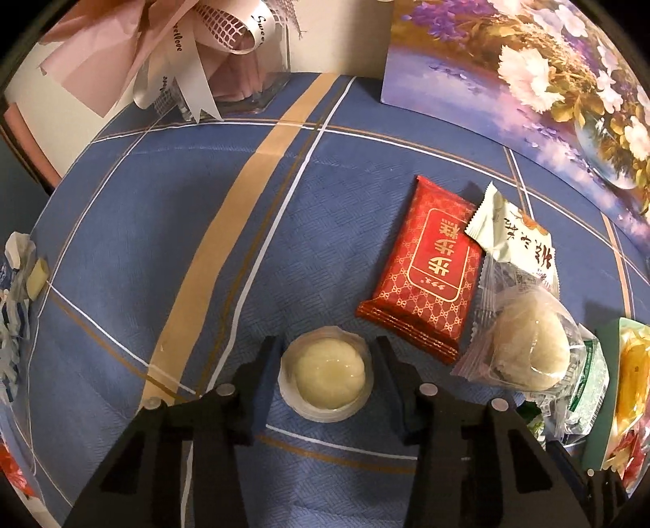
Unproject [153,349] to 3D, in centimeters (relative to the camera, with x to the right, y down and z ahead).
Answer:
(-10.3, 4.3, 12.1)

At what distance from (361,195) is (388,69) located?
161mm

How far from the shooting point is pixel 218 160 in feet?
0.592

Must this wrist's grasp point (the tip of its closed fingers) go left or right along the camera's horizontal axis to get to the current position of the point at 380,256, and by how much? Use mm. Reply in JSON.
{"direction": "right", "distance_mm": 33}

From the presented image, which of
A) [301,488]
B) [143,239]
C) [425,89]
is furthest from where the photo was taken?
[425,89]

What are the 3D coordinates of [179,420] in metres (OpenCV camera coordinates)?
(-0.047, 0.046, 0.061)

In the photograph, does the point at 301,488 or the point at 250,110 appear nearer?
the point at 301,488

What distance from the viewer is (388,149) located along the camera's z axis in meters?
0.182

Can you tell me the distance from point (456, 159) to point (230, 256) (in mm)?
201

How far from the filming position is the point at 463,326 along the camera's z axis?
0.386ft

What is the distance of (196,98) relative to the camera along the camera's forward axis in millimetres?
150

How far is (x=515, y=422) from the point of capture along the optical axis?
0.171ft

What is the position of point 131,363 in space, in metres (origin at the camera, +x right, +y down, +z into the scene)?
(-0.123, 0.054, 0.117)

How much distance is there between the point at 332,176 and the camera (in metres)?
0.168

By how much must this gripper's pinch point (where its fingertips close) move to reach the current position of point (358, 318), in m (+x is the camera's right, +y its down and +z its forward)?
(0.018, -0.014, -0.001)

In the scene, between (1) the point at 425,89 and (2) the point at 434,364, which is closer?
(2) the point at 434,364

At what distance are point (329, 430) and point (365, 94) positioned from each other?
0.311 m

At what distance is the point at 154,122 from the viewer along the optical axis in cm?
22.7

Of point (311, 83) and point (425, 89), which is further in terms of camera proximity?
point (311, 83)

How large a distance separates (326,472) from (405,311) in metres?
0.093

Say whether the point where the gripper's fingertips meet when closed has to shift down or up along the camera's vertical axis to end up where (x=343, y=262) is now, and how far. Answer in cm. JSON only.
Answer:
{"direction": "up", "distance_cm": 4.4}

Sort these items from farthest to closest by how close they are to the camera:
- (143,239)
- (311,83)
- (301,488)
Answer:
(311,83) → (143,239) → (301,488)

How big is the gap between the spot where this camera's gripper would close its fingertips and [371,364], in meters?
0.029

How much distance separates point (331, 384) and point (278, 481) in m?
0.067

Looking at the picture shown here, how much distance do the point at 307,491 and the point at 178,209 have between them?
203 millimetres

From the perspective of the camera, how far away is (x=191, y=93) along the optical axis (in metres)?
0.144

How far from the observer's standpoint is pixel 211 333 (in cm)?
12.6
